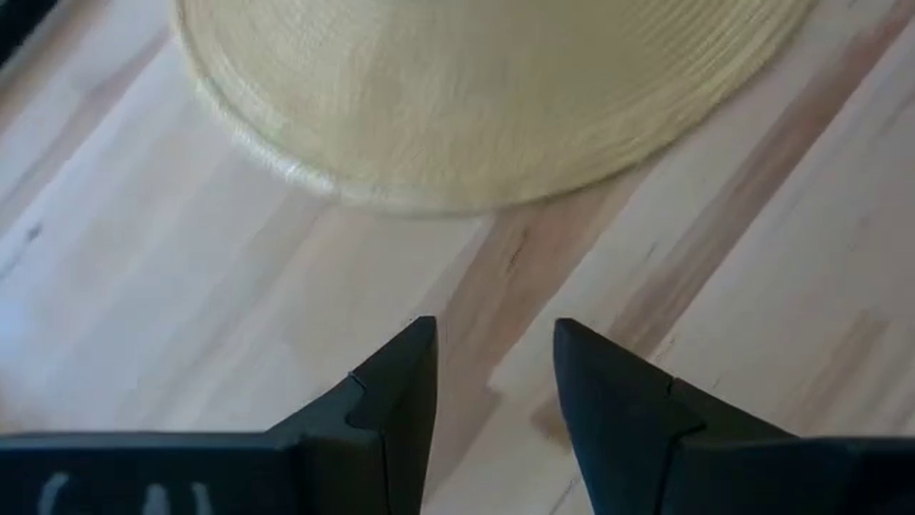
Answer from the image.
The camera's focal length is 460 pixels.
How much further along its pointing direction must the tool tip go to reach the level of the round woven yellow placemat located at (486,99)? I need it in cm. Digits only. 13.2
